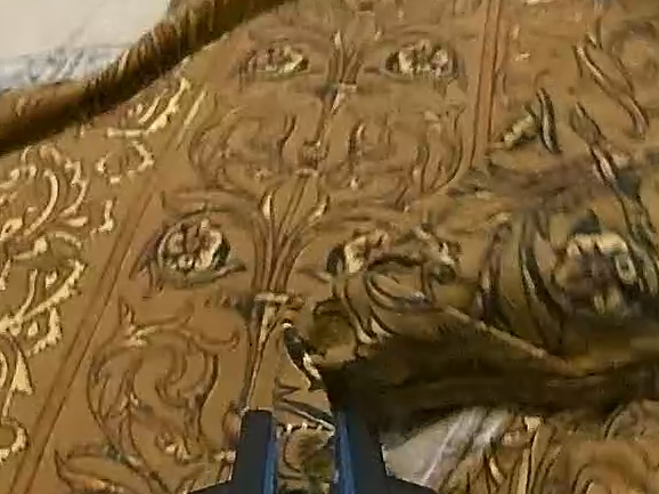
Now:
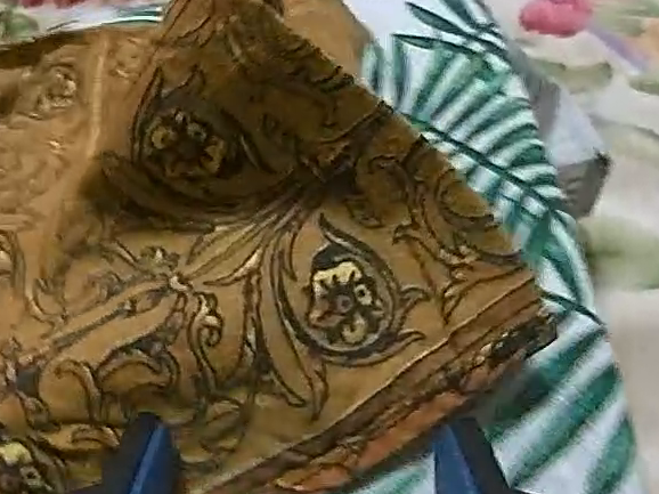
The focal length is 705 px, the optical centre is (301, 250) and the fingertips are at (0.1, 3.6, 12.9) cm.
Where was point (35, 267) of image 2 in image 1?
[484, 68]
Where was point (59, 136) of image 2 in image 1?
out of view
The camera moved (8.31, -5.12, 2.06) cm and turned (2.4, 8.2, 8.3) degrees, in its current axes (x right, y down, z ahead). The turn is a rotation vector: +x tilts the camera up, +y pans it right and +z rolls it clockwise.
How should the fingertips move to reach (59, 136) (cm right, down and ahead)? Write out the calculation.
Same point in image 1: out of view, so can't triangulate
Depth by eye ≈ 20.3 cm
Right of the camera ≈ -7.3 cm
Down from the camera ≈ -3.5 cm
From the fingertips = (right, down, depth) - fingertips = (-7.3, -3.5, 20.3) - (0.1, 3.6, 12.9) = (-7.4, -7.1, 7.4) cm
Is that point where the fingertips would close? no
